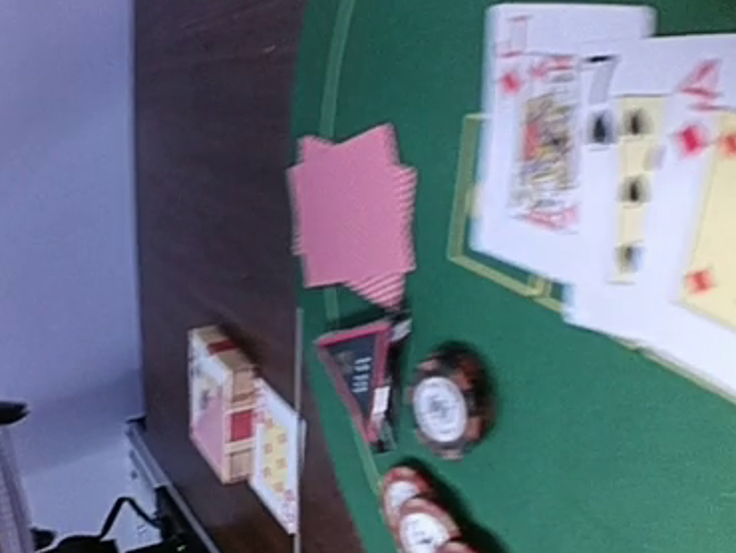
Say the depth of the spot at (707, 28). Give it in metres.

The spot at (707, 28) sits about 0.159 m away.

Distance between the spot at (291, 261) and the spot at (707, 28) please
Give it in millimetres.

I get 255 mm.

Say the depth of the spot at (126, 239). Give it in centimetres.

Approximately 67.1 cm.

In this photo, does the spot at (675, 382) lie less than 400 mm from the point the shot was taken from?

Yes.

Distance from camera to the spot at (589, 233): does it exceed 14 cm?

Yes.

